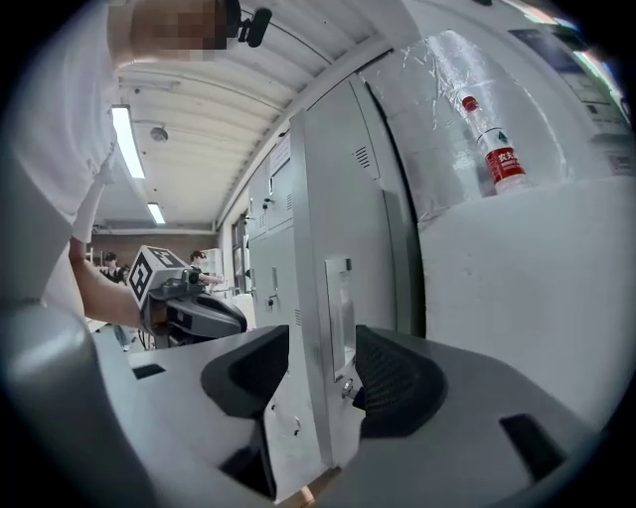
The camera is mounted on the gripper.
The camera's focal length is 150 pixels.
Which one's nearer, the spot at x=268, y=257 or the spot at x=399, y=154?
Closer: the spot at x=399, y=154
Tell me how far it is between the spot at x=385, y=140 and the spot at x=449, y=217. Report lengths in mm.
255 mm or so.
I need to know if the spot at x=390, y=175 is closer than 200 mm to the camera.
No.
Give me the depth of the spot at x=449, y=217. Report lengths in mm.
Its depth is about 175 mm.
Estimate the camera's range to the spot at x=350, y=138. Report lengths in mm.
357 mm.
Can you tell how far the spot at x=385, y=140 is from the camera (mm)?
The spot at x=385, y=140 sits about 296 mm away.
